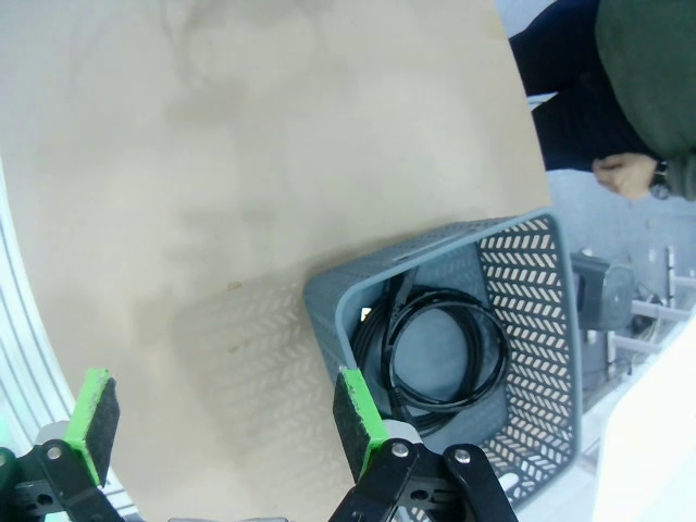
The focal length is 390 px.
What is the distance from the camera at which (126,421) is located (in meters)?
0.319

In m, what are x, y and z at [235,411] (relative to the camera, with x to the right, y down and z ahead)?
(-0.110, 0.139, 0.355)

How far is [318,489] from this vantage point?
0.392m

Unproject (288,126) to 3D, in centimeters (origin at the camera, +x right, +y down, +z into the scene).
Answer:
(-5.6, -13.2, 34.9)

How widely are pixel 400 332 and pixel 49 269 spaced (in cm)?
34.5

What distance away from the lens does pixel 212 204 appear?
0.334 m

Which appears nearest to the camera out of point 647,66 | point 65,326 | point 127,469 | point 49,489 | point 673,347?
point 49,489

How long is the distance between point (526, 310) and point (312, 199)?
9.88 inches

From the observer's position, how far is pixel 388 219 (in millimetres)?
391

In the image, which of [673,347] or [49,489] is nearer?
[49,489]

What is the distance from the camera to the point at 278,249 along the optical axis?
35.7 cm

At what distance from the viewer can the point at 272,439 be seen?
0.370m

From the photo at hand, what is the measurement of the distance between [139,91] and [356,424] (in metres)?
0.341

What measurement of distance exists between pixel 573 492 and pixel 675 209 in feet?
6.580

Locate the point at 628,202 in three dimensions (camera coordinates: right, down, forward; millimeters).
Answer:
(1501, -352, 1718)

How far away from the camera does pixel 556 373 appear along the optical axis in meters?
0.372

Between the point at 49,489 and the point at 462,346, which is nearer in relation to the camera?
the point at 49,489

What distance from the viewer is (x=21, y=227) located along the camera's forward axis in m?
0.271

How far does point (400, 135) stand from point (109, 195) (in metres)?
0.289

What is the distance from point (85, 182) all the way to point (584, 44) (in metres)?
0.766

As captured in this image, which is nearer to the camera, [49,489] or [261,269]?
[49,489]

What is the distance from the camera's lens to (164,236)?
0.321 meters

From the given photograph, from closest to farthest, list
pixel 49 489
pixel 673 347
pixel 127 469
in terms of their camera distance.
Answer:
pixel 49 489 < pixel 127 469 < pixel 673 347
